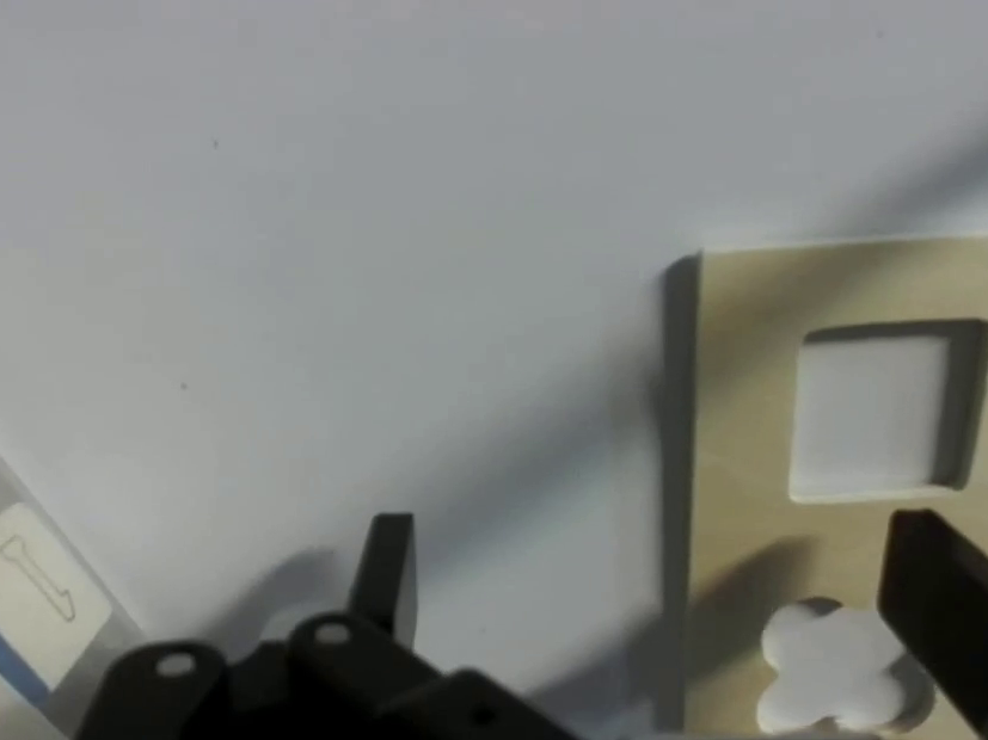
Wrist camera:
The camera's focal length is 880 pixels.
(1) Depth estimate for the square cutout @ x=893, y=374, please. (in inches)
Solution: 6.5
(2) Would the square cutout @ x=893, y=374 go between two walls 2 in apart?
Solution: Yes
